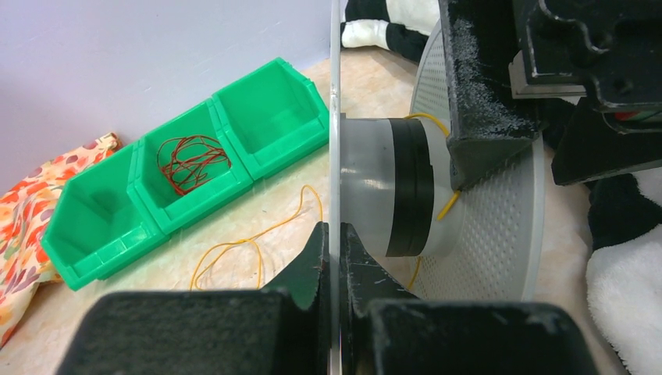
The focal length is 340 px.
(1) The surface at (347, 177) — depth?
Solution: Around 15.9 centimetres.
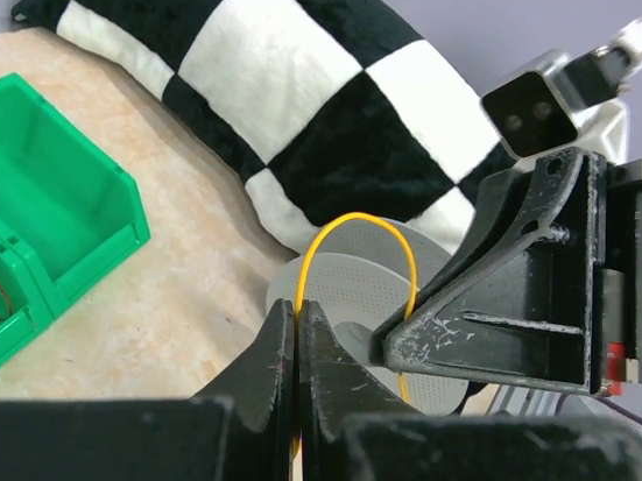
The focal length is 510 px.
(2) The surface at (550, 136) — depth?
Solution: Around 24.4 centimetres.
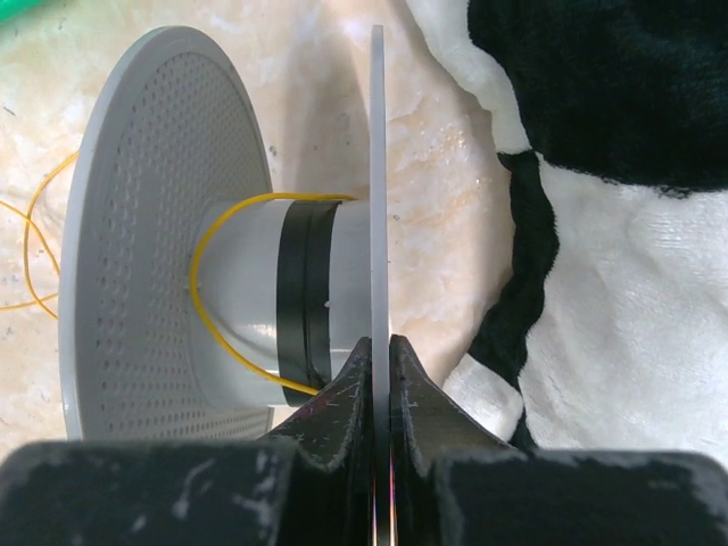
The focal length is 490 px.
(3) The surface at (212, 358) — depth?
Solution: Around 16.9 centimetres.
